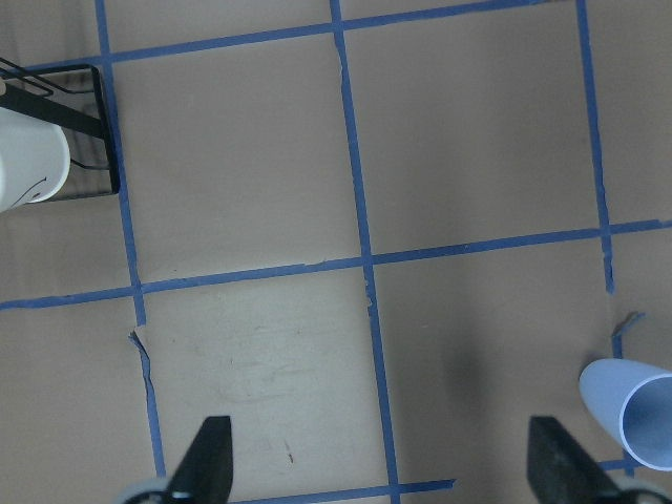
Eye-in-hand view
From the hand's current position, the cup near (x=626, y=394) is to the right.
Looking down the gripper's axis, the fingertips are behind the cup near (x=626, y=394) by 23.3 centimeters.
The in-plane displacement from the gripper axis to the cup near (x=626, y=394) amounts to 22.2 centimeters to the right and 8.5 centimeters down.
